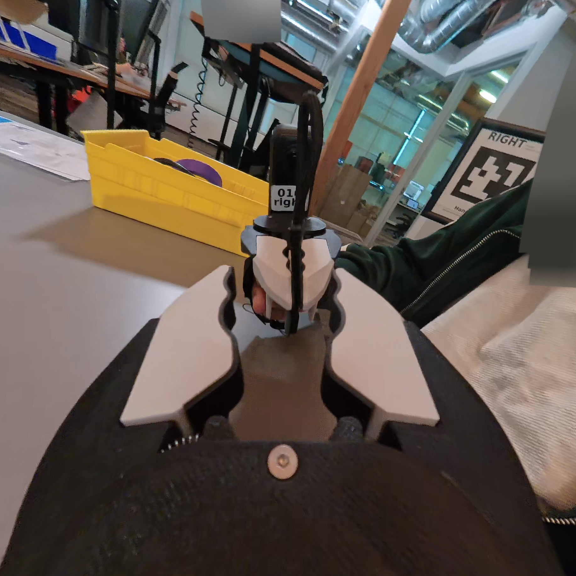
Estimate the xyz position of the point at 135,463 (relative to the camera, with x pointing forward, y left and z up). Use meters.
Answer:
(0.053, 0.032, -0.037)

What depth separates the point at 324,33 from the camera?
462.1 cm

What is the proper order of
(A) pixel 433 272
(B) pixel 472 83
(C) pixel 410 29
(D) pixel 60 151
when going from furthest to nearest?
(B) pixel 472 83, (C) pixel 410 29, (D) pixel 60 151, (A) pixel 433 272

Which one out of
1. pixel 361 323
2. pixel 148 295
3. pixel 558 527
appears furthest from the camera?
pixel 148 295

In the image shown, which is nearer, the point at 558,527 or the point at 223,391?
the point at 223,391

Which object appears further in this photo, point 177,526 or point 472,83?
point 472,83

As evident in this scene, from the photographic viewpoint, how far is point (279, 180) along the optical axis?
0.251m

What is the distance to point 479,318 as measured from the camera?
0.290m

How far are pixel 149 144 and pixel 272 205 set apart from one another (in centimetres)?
41.1

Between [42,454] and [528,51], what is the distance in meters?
3.853

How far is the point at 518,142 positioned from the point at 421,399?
3.357ft

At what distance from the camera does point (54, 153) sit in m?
0.498

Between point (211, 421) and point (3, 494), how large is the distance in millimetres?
160

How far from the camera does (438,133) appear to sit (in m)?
3.466

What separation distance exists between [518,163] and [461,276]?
69.3cm

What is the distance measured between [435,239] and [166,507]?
458mm

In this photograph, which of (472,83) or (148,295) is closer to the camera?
(148,295)

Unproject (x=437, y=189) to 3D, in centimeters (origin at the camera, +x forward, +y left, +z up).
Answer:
(86.1, -50.4, 33.0)

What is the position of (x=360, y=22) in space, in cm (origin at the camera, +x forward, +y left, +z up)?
(330.9, -93.6, 343.2)

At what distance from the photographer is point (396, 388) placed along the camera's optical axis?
0.068 meters

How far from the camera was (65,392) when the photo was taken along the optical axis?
6.89 inches

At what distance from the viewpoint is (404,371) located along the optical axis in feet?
0.238

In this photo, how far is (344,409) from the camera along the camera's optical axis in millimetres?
71
